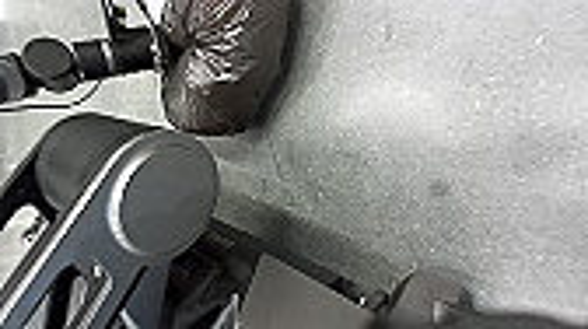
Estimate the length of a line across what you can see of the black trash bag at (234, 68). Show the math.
Physical size ≈ 17.3 cm
Opposite edges: (166, 68), (278, 68)
Apparent size = 278 - 166 = 112 px
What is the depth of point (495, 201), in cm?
36.6
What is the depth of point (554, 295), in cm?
33.9
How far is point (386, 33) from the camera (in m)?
0.43
